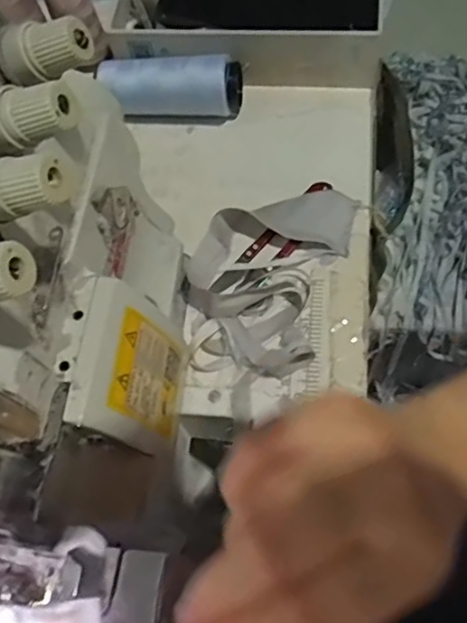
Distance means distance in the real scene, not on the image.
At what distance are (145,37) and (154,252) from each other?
0.19 meters

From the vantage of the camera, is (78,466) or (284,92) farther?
(284,92)

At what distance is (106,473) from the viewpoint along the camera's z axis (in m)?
0.28

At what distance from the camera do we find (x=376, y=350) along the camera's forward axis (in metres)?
0.88

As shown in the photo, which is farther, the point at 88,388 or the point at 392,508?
the point at 88,388

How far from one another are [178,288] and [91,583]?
20.0cm

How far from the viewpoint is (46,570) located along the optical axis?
9.10 inches

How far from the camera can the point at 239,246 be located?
418mm

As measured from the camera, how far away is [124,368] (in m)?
0.28

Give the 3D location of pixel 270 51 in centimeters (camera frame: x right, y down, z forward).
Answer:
(2.8, -19.9, 45.2)

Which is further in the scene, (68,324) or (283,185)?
(283,185)

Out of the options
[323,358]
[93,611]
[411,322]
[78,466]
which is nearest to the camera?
[93,611]

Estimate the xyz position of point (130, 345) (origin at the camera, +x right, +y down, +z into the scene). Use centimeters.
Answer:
(-4.9, 1.6, 29.1)

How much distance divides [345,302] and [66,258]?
0.19m

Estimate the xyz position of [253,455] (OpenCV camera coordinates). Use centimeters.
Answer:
(0.7, 4.9, 20.8)

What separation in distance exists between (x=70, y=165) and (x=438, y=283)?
0.66 metres

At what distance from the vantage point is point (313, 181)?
1.388ft

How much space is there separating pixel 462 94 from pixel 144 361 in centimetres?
74.2

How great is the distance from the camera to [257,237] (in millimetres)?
406

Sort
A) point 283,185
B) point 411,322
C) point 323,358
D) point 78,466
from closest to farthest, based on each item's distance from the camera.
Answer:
point 78,466
point 323,358
point 283,185
point 411,322

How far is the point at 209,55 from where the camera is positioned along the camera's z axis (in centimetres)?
43.9

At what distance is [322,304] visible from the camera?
38.9 centimetres

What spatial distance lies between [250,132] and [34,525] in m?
0.34
